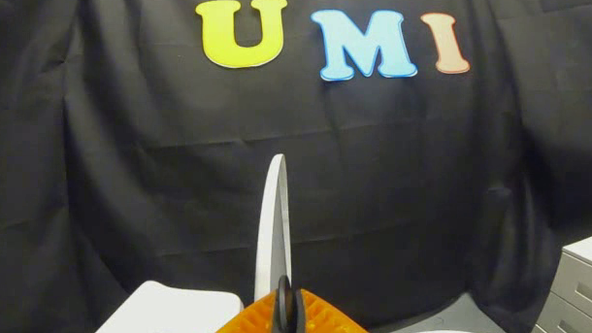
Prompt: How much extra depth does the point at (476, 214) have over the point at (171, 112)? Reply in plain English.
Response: Roughly 7.7in farther from the camera.

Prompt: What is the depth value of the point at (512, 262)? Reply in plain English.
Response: Roughly 42.5in.

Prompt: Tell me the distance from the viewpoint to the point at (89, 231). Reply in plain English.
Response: It's about 34.5in away.

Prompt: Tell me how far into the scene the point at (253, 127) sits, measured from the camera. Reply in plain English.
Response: 39.8in.

